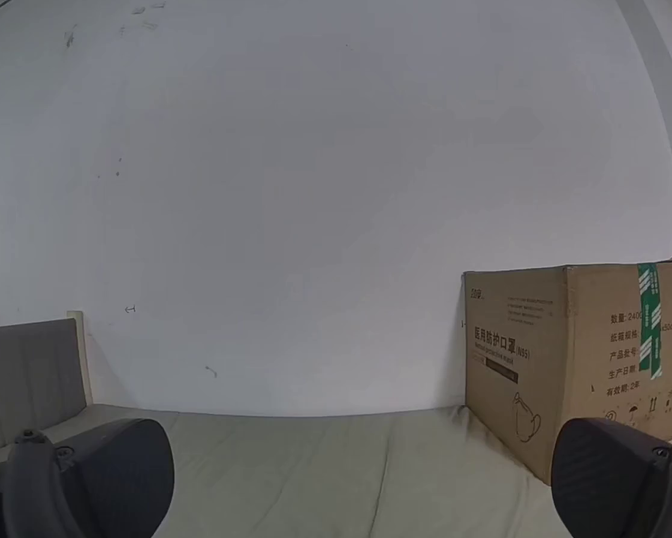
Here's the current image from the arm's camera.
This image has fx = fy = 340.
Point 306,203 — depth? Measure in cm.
119.6 cm from the camera.
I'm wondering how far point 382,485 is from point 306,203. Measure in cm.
The distance is about 92.1 cm.
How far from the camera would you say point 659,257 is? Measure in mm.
Roughly 1173 mm.
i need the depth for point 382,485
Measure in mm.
674 mm.
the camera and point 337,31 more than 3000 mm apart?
no
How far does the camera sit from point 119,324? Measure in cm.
117.8 cm from the camera.
